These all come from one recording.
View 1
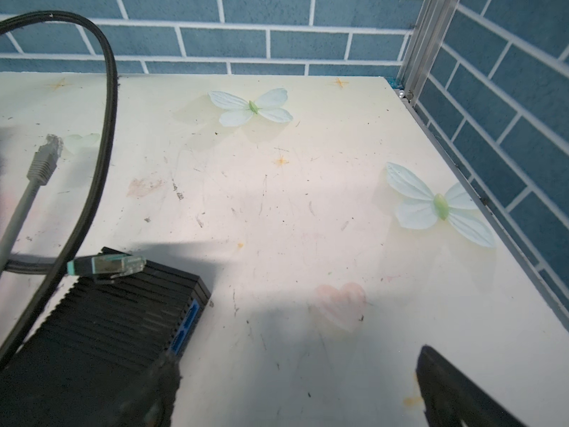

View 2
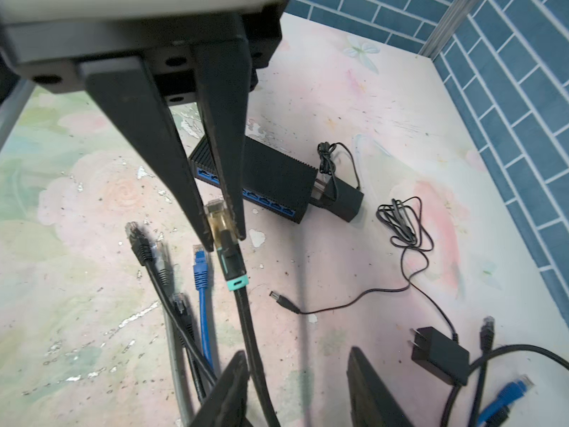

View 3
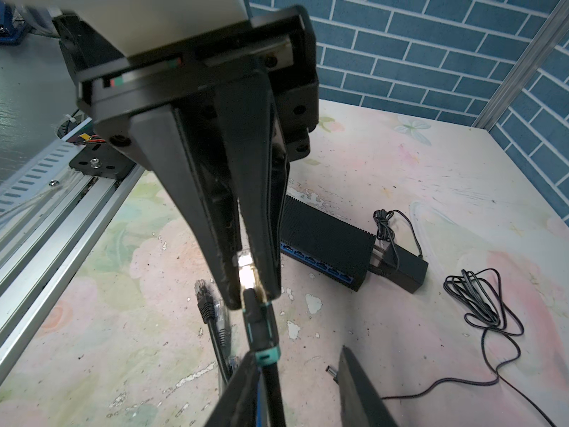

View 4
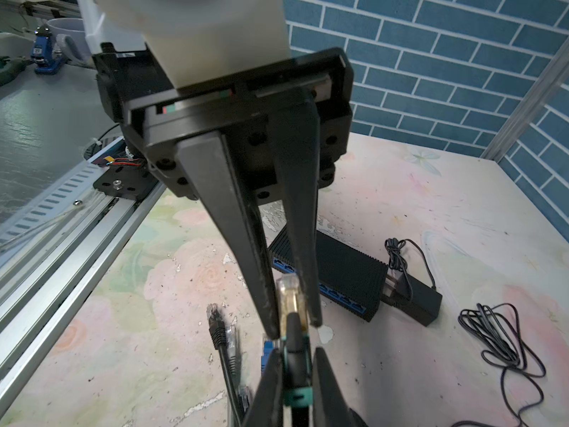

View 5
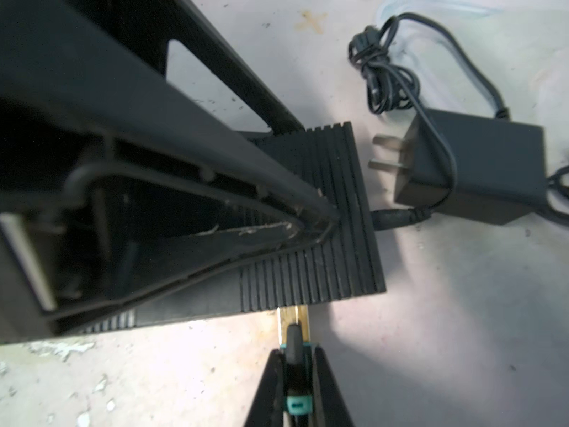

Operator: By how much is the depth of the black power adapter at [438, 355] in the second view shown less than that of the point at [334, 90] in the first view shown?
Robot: 11.7 cm.
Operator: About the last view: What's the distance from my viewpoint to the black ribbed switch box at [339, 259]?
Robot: Roughly 8.5 cm.
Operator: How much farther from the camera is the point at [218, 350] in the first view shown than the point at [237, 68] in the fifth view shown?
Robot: 5.2 cm.
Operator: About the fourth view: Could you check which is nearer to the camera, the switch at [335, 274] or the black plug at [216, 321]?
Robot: The black plug.
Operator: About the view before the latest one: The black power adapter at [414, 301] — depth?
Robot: Roughly 26.7 cm.
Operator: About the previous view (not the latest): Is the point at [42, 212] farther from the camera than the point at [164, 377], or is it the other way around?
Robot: The point at [42, 212].
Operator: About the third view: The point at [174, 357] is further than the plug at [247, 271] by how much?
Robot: Roughly 11.7 cm.
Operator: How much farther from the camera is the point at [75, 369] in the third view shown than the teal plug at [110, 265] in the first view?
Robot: 7.9 cm.
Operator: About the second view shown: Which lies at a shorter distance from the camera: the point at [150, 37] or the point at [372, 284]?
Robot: The point at [150, 37].
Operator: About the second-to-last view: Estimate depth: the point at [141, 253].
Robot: Roughly 29.8 cm.
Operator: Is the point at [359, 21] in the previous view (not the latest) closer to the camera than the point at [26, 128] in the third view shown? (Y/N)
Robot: N.
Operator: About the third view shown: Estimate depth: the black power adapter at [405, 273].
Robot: Roughly 27.1 cm.
